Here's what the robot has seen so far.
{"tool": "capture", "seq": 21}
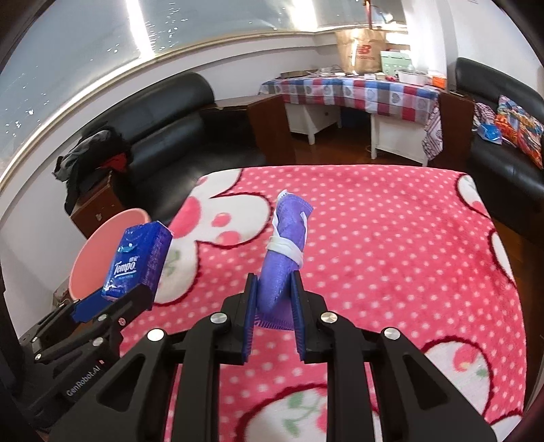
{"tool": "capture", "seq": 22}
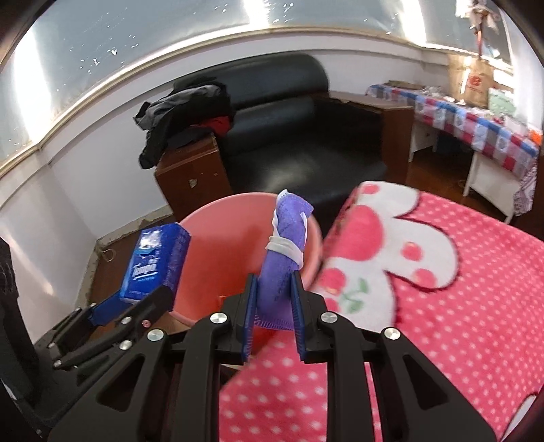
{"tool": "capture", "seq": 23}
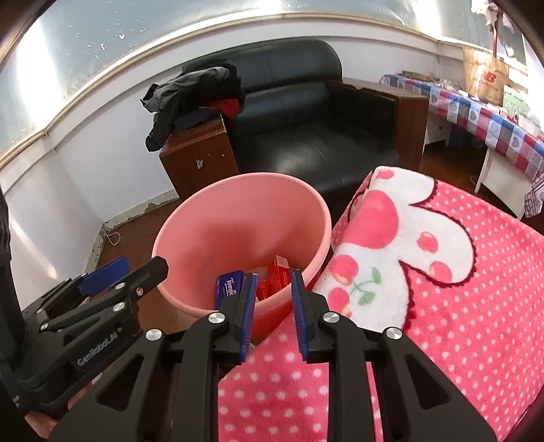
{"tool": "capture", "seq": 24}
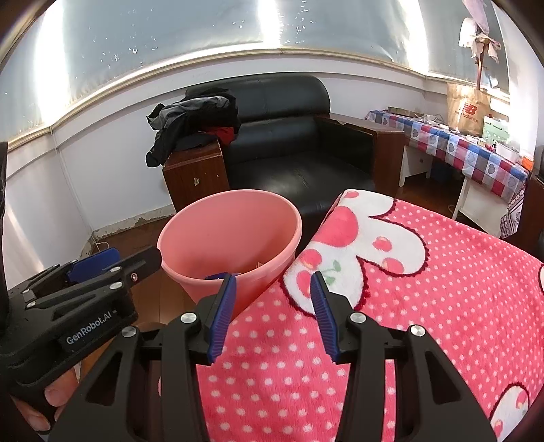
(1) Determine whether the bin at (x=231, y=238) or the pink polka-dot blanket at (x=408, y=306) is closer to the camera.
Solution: The pink polka-dot blanket
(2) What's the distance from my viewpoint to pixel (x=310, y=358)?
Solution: Approximately 17.0 cm
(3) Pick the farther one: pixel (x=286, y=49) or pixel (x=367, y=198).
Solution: Pixel (x=286, y=49)
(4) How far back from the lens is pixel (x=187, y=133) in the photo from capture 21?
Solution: Approximately 96.5 cm
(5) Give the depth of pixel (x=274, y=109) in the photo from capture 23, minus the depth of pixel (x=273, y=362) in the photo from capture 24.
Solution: 67.6 cm
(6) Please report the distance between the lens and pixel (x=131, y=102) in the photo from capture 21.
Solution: Approximately 80.6 cm
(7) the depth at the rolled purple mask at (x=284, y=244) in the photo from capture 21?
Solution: Approximately 12.7 cm
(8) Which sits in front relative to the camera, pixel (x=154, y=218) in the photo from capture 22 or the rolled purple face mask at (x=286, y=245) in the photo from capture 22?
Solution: The rolled purple face mask at (x=286, y=245) in the photo from capture 22
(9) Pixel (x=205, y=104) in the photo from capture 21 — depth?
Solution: Approximately 101.8 cm
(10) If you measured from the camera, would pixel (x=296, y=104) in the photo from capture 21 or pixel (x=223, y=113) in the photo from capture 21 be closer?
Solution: Pixel (x=223, y=113) in the photo from capture 21
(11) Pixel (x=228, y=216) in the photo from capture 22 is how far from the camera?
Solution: Approximately 34.5 cm
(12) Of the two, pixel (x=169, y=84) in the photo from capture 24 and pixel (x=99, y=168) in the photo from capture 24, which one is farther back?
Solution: Pixel (x=99, y=168) in the photo from capture 24
